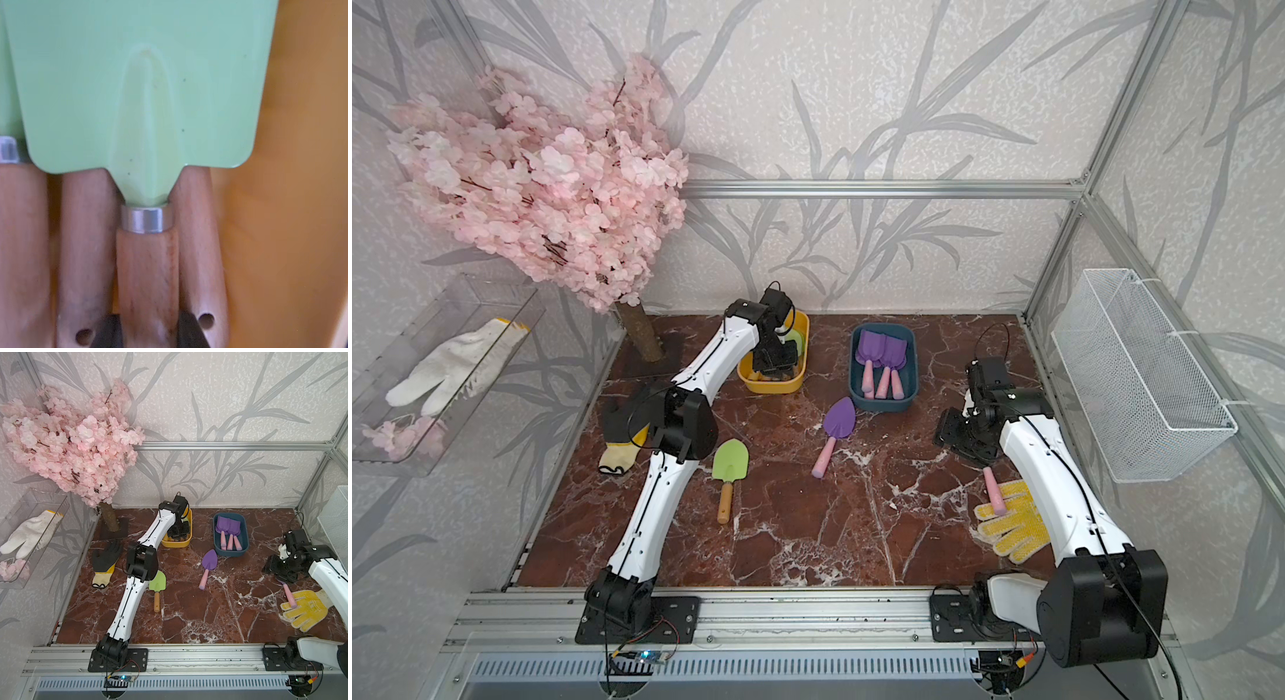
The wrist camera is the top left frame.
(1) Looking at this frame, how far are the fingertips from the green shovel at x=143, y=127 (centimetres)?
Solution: 7.3 centimetres
